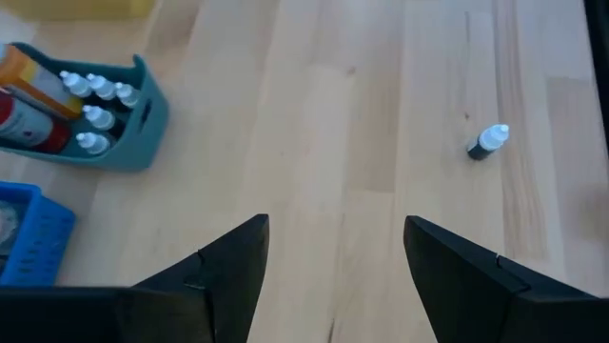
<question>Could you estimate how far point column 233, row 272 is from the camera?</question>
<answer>I'd estimate 7.1 centimetres.</answer>
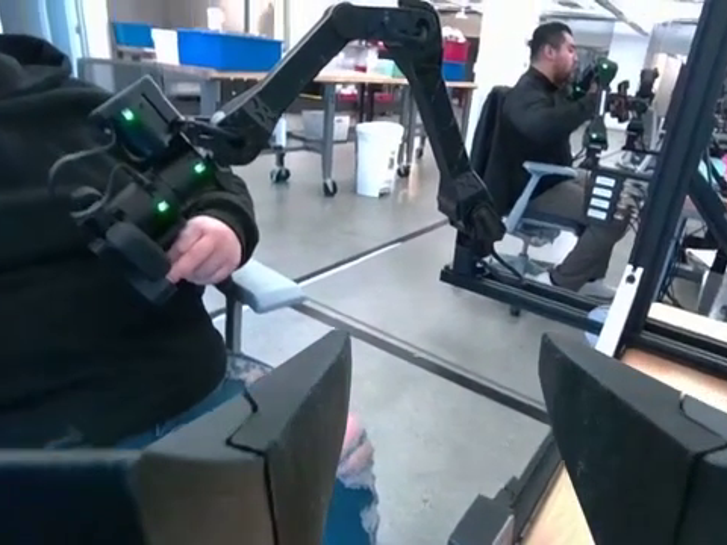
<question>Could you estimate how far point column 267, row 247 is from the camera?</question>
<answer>I'd estimate 320.8 centimetres.</answer>
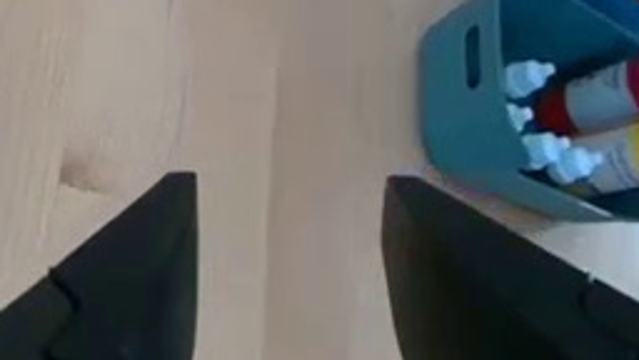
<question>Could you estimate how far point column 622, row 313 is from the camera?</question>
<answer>I'd estimate 7.4 centimetres.</answer>
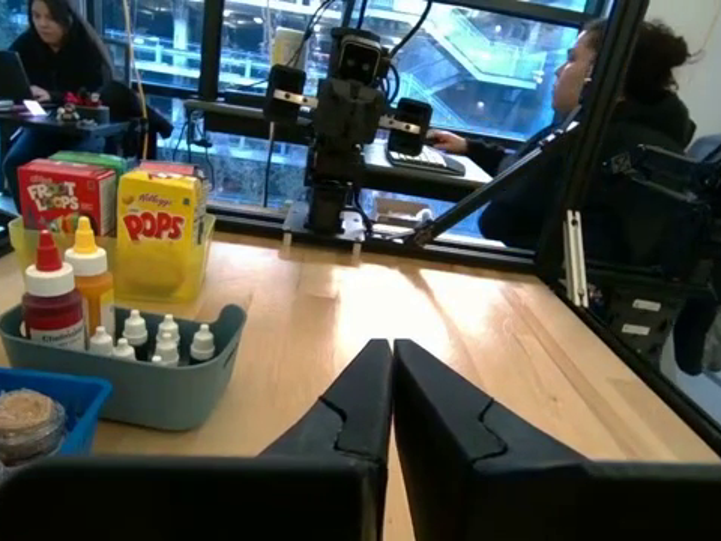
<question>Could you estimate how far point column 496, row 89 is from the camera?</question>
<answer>I'd estimate 347.0 centimetres.</answer>
